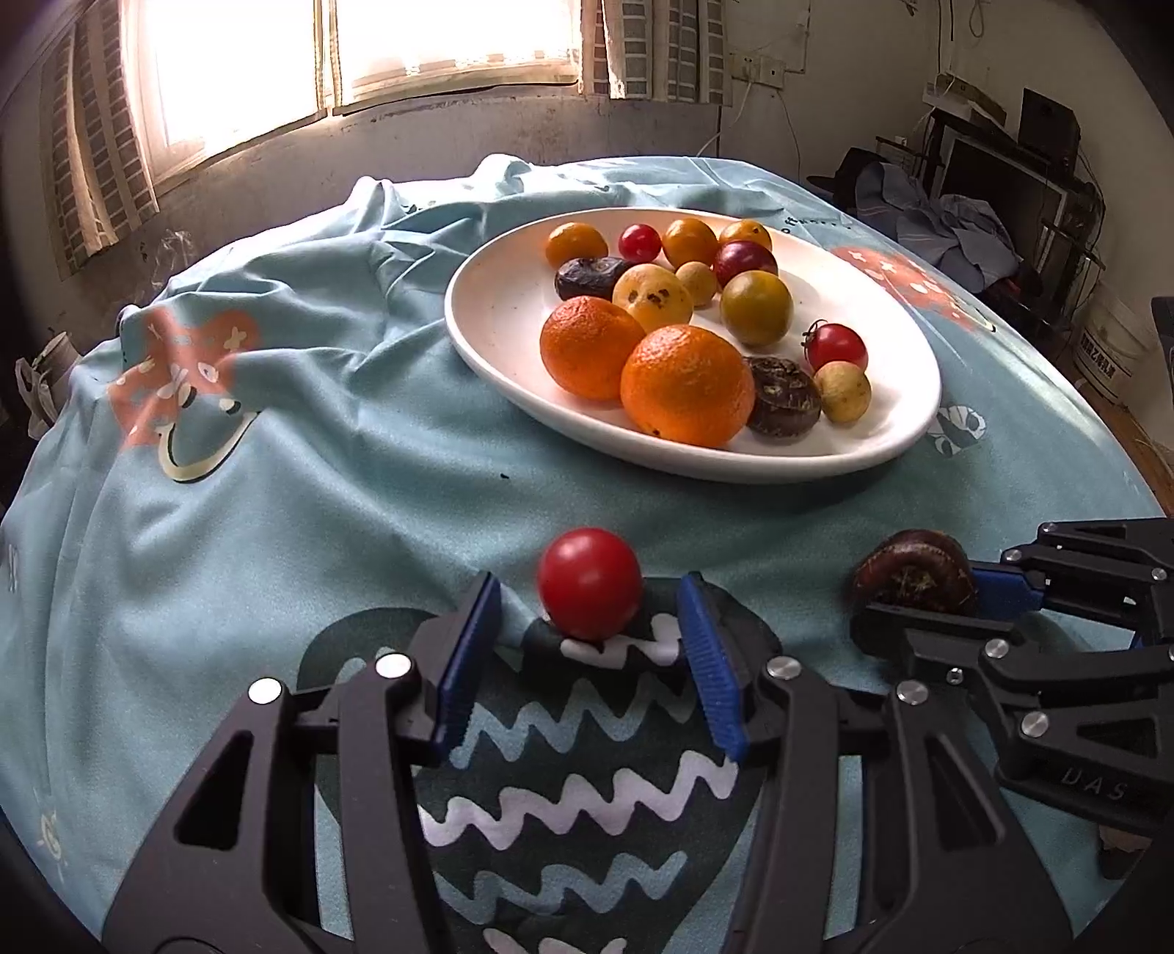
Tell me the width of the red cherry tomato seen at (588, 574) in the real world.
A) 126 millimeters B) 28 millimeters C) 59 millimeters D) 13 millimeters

B) 28 millimeters

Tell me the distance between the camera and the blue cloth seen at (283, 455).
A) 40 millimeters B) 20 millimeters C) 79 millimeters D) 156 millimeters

D) 156 millimeters

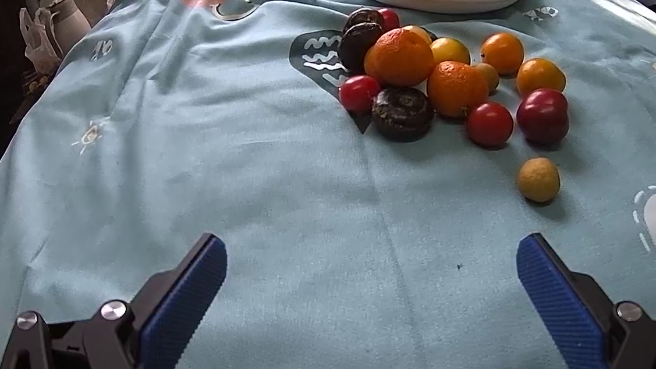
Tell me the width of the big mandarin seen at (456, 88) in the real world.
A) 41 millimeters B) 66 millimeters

A) 41 millimeters

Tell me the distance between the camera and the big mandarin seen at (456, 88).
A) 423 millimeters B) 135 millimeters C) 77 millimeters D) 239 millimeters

D) 239 millimeters

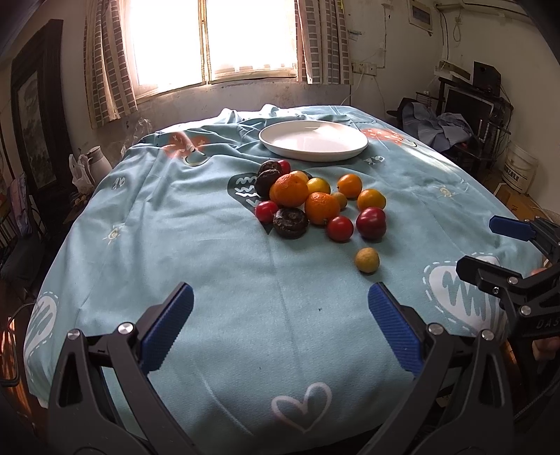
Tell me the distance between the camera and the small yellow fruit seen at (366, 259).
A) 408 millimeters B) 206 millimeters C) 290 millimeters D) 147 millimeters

B) 206 millimeters

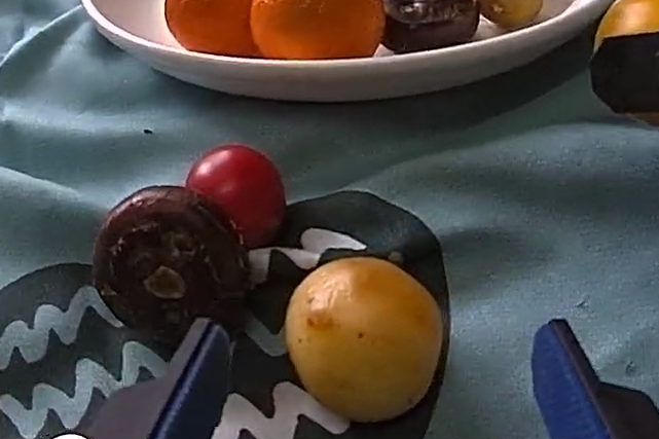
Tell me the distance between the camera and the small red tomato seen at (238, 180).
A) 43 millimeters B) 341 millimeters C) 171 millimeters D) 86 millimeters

C) 171 millimeters

